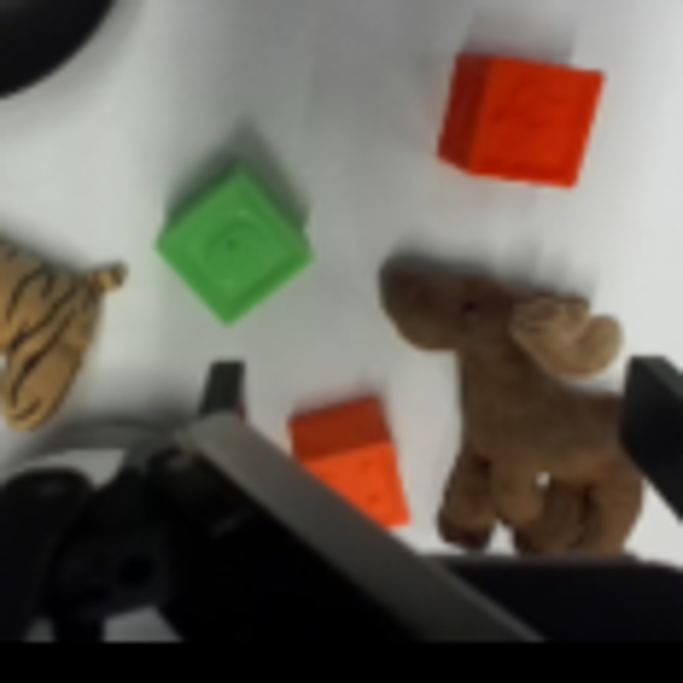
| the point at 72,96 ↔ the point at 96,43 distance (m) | 0.029 |
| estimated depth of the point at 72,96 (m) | 0.340 |
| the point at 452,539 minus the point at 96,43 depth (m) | 0.121 |
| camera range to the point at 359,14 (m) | 0.344 |
